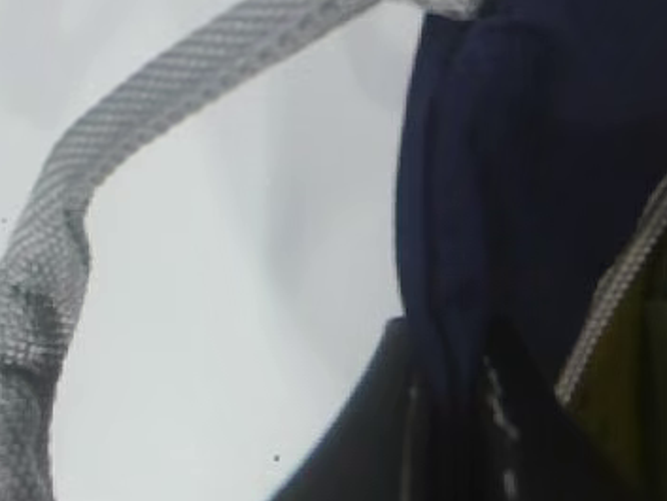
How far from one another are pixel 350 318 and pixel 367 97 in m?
0.07

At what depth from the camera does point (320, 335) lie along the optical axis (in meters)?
0.29

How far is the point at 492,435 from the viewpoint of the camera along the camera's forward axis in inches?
3.54

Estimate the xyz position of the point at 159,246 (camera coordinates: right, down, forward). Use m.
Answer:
(-0.054, -0.002, 0.301)

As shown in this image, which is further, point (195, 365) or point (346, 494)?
point (195, 365)

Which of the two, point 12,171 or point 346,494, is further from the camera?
point 12,171

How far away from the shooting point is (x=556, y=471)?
83mm

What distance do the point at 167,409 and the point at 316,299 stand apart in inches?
2.16

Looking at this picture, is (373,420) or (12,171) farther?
(12,171)

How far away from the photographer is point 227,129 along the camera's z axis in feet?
0.99

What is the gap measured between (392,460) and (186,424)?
219mm

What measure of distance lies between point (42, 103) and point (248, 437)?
12.5 cm

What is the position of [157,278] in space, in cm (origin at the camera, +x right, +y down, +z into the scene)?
(-5.4, 0.8, 30.0)

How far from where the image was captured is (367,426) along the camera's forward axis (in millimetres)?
91

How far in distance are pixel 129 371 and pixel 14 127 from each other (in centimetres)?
8.6

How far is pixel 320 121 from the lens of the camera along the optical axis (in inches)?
11.82

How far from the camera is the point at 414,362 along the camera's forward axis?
104 millimetres

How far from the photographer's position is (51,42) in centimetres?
31.0

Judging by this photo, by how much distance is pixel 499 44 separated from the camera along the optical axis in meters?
0.12

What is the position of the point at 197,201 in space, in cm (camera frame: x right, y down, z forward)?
(-4.3, -1.6, 30.1)

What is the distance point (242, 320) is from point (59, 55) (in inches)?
4.14
